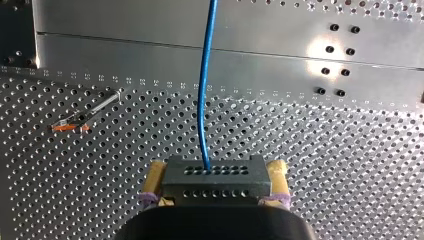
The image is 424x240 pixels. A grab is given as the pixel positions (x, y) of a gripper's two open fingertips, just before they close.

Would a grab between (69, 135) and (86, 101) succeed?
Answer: Yes

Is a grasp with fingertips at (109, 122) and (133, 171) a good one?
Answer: No

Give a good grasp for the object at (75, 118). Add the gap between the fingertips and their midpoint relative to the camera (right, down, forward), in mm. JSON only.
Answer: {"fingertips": [[44, 119], [115, 118]], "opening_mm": 76, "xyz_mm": [-145, -11, 328]}

